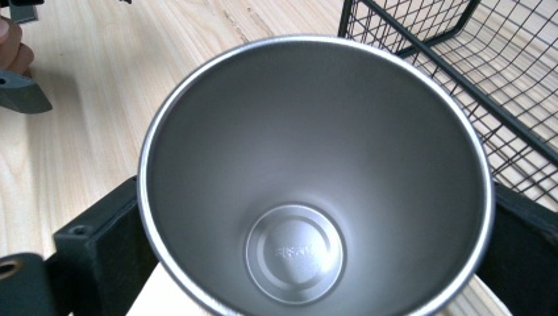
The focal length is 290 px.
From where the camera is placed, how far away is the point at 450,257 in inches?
2.41

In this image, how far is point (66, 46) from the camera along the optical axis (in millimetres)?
258

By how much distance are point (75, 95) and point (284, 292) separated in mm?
228

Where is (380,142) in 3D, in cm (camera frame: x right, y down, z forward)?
(3.3, -0.5, 9.2)

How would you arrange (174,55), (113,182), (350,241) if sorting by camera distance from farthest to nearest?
(174,55), (113,182), (350,241)

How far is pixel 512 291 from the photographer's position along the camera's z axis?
0.066m

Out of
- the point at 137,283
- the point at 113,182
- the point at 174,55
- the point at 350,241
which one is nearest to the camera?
the point at 137,283

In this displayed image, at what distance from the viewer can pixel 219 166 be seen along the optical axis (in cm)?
9.5

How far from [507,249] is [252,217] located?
0.085 meters

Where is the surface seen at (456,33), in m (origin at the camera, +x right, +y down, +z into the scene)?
(0.164, -0.116, 0.262)

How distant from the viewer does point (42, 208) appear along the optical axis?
180 millimetres

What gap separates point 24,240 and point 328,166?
7.36 inches

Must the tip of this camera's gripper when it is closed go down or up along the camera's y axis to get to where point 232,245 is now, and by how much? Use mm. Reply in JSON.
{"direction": "down", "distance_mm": 24}

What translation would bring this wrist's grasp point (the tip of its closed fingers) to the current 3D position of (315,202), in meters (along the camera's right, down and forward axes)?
(0.007, 0.011, 0.014)

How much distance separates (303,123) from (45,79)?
251 millimetres

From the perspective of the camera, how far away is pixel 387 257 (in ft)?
0.294

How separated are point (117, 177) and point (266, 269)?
13.3 centimetres

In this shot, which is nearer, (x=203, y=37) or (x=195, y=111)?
(x=195, y=111)

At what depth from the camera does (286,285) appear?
0.111 m

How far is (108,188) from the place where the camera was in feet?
0.615

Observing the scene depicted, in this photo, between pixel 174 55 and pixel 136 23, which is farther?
pixel 136 23

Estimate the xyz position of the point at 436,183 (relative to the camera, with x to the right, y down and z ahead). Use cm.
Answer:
(4.2, 0.7, 7.6)

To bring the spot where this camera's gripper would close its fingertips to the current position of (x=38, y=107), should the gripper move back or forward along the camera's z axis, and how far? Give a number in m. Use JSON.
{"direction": "forward", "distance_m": 0.028}

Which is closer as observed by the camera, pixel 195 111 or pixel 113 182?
pixel 195 111

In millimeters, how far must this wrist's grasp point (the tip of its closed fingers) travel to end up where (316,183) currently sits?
11

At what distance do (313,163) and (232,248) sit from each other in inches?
1.76

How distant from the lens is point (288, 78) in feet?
0.290
